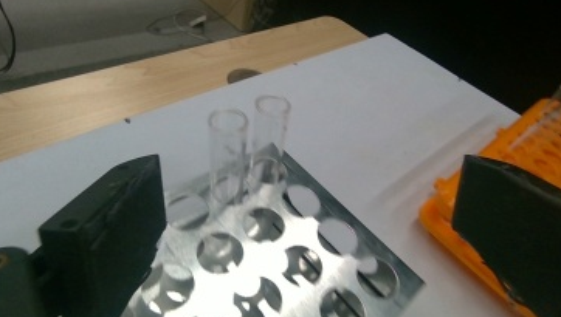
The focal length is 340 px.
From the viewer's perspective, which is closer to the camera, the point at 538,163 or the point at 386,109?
the point at 538,163

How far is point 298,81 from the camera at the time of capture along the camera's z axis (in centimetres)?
36.7

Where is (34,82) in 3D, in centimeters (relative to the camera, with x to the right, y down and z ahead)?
(-93.3, -28.9, 125.5)

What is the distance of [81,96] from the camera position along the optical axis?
0.309 m

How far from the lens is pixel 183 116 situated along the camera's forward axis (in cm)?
29.1

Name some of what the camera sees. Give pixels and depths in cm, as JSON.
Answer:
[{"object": "silver metal tube rack", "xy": [309, 288], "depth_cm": 13.2}]

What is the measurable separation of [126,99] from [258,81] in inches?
5.14

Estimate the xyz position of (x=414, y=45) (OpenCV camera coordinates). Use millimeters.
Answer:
(442, -373, 1124)

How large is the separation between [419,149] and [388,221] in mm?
104

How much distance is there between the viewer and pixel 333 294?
133 millimetres

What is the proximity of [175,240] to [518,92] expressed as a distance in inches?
42.32

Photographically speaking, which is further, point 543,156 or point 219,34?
point 219,34

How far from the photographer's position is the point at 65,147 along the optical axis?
0.242 metres

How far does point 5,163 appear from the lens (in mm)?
223

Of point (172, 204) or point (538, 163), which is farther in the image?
point (538, 163)

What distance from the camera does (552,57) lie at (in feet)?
2.798

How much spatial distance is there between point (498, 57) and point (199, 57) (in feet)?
2.956

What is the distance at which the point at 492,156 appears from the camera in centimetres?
26.3
